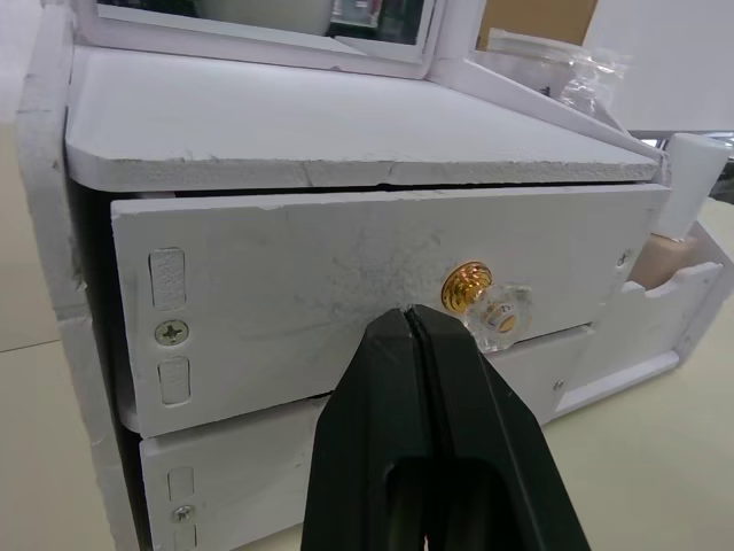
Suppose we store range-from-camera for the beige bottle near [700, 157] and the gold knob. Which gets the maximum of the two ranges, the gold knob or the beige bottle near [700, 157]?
the beige bottle
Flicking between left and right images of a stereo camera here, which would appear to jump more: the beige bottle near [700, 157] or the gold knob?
the gold knob
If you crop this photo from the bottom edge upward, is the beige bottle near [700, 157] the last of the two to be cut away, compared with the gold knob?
yes
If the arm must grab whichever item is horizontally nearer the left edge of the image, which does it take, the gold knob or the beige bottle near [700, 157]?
the gold knob
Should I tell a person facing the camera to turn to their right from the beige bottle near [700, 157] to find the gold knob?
yes
